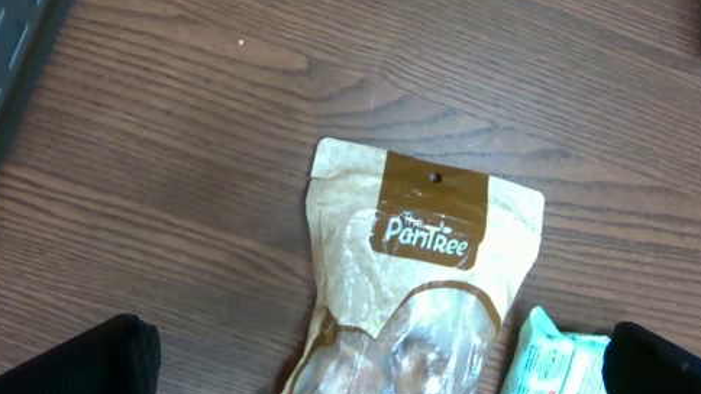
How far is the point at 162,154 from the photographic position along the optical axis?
0.985ft

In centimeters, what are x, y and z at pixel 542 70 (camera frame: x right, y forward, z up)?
(13.1, 31.0, 8.7)

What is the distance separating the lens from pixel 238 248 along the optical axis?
303 millimetres

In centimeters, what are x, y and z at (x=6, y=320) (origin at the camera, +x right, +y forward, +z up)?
(-20.8, 29.8, -7.5)

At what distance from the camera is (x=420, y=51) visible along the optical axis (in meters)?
0.31

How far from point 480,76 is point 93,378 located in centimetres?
28.4

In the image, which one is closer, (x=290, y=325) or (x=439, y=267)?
(x=439, y=267)

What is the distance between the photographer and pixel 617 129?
0.31 metres

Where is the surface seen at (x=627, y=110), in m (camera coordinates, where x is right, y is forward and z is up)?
(0.193, 0.313, 0.060)

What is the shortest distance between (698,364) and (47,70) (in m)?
0.35

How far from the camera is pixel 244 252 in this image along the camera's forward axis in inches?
11.93

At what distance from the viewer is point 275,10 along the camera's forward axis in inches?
11.91

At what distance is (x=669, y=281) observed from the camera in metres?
0.32

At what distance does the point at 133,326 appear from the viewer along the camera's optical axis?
3.74 inches

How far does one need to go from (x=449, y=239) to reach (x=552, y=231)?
0.08 m

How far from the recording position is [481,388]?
1.010 feet

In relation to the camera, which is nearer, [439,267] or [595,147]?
[439,267]

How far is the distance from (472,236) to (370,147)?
0.283ft

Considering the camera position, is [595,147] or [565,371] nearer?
[565,371]

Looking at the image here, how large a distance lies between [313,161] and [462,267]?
115 millimetres

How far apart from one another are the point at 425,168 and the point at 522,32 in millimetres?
118
